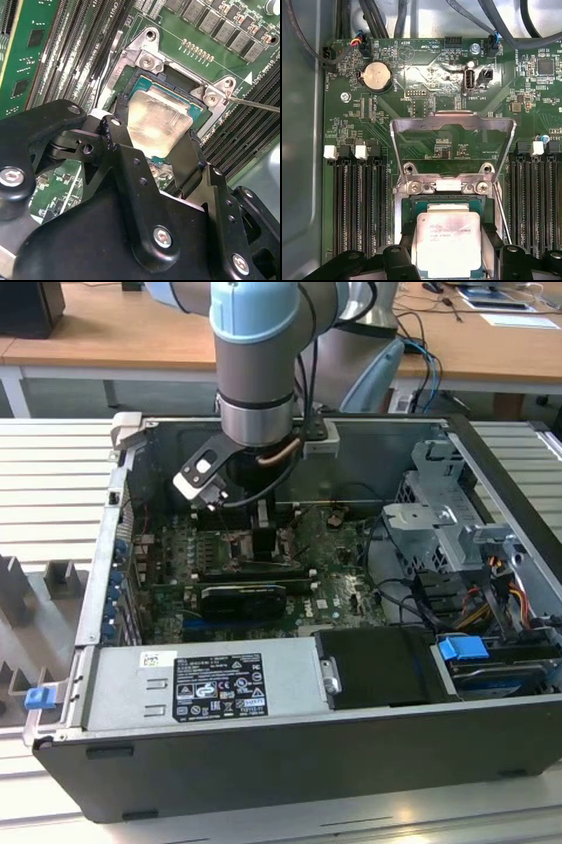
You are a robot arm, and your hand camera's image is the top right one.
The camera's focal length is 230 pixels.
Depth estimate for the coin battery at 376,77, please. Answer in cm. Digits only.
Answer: 16.5
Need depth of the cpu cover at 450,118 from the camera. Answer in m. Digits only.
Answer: 0.107
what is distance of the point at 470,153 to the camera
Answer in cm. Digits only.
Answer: 16.4
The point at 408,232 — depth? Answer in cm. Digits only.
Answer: 13.8
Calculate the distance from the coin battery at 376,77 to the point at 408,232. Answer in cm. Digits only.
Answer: 10.5
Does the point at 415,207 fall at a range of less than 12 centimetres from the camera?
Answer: No
